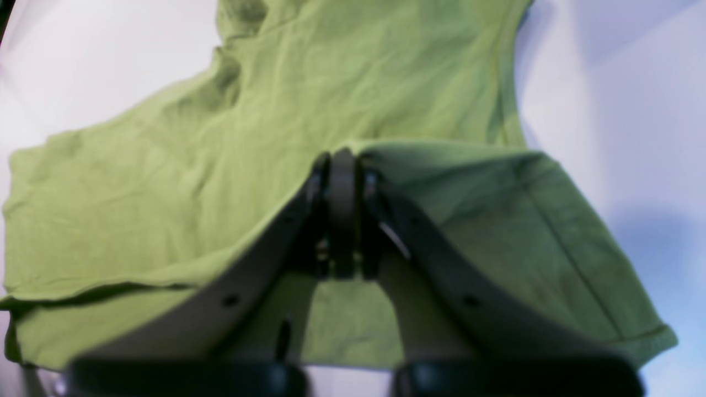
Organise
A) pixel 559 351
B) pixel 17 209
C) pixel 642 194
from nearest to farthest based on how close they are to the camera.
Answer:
pixel 559 351 → pixel 642 194 → pixel 17 209

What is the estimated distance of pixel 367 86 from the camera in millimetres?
223

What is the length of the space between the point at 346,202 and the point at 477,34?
171 millimetres

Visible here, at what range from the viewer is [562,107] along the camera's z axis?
0.17m

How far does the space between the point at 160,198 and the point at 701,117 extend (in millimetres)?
397

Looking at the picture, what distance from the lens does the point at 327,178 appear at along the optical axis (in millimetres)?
104

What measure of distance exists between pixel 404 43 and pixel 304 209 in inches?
6.98

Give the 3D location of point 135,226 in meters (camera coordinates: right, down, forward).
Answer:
(-0.222, 0.028, 0.305)

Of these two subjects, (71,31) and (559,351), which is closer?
(559,351)

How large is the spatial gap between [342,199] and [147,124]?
1.017 ft

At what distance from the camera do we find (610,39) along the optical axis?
169 mm

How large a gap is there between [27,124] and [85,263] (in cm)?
26.5

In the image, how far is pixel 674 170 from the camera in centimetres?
15.4

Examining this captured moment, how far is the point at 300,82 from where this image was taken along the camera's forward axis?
245mm

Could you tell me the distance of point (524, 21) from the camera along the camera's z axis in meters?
0.19

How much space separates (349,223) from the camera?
0.09 m

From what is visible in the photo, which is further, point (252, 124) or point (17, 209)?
point (17, 209)

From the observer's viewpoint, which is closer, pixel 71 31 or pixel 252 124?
pixel 252 124

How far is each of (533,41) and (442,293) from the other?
19.4cm

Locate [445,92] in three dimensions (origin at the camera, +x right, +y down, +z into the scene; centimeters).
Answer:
(6.1, -7.1, 20.2)

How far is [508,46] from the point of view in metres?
0.19

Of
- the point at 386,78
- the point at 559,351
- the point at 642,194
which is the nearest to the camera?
the point at 559,351

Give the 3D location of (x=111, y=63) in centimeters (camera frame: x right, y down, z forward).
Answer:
(-28.8, -16.1, 35.5)
